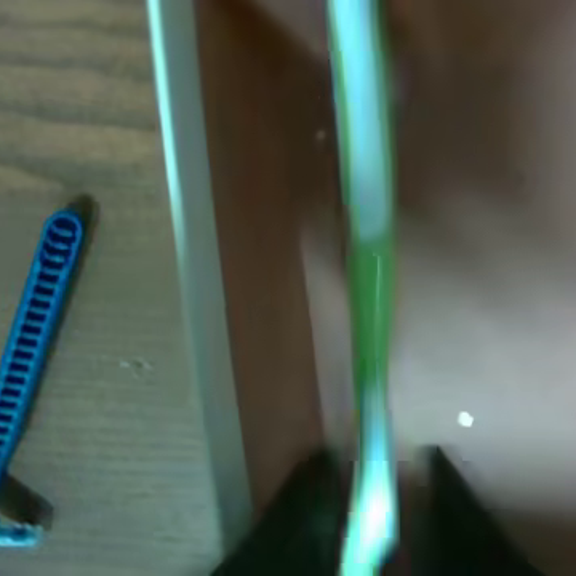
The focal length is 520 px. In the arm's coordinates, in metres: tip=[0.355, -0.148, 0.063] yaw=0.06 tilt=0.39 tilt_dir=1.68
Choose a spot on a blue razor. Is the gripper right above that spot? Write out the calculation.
Blue razor: pixel (16, 384)
Spot straight below the gripper: (365, 380)
Gap right in the picture: about -0.112 m
Gap up in the picture: about -0.002 m
Picture right, in the arm's axes = (cos(yaw), sin(yaw)) = (cos(0.06), sin(0.06)) = (0.998, 0.060)
Picture up, in the arm's axes = (-sin(yaw), cos(yaw)) = (-0.060, 0.998)
Move = gap right * picture right + gap up * picture up = -0.112 * (0.998, 0.060) + (-0.002) * (-0.060, 0.998) = (-0.112, -0.009) m
Goal = tip + move = (0.355, -0.148) + (-0.112, -0.009) = (0.243, -0.157) m
Distance to move = sqrt((-0.112)^2 + (-0.009)^2) = 0.112 m
Lined up (within 0.02 m)? 0.112 >= 0.02, so no
